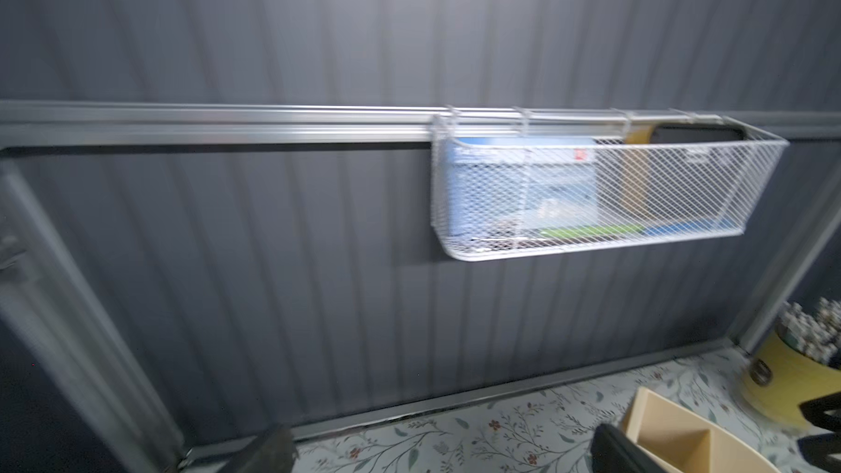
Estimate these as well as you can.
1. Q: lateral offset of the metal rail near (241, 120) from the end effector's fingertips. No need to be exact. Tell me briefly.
0.19 m left.
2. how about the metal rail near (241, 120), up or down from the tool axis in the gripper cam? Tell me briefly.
Camera frame says up.
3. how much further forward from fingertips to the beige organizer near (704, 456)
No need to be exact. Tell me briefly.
About 0.09 m, forward only.
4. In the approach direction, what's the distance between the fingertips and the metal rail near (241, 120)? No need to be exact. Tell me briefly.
About 0.27 m.
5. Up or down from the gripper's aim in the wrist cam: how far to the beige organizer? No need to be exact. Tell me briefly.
That's 0.15 m down, gripper frame.
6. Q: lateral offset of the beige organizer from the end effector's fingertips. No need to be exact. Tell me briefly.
Estimate: 0.21 m right.
